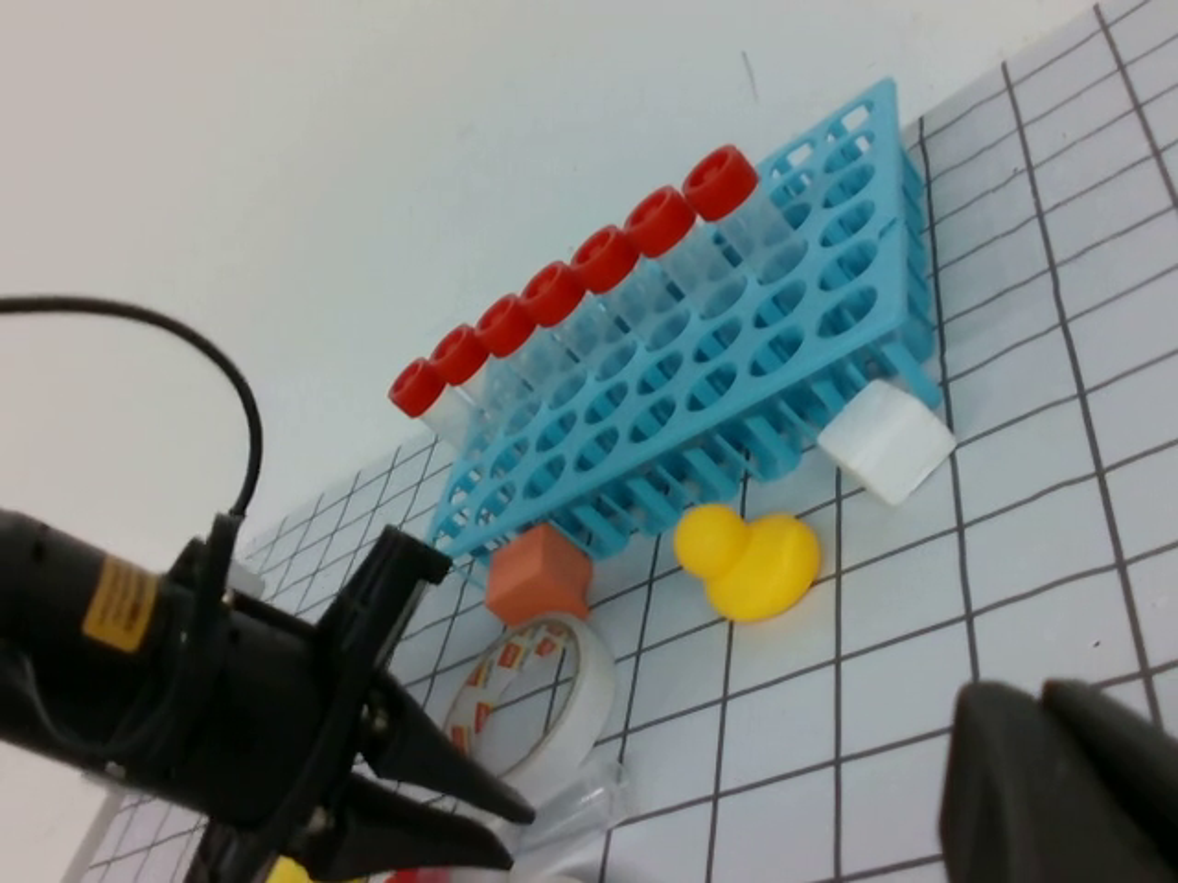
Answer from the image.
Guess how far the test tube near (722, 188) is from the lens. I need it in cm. approx. 43.6 cm
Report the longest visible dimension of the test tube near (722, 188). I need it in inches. approx. 2.3 in
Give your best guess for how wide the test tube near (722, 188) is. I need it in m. approx. 0.023 m
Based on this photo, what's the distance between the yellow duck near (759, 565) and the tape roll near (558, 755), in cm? approx. 10.4 cm
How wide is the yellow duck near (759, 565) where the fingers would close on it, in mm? approx. 50 mm
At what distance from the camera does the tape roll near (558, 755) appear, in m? approx. 0.416 m
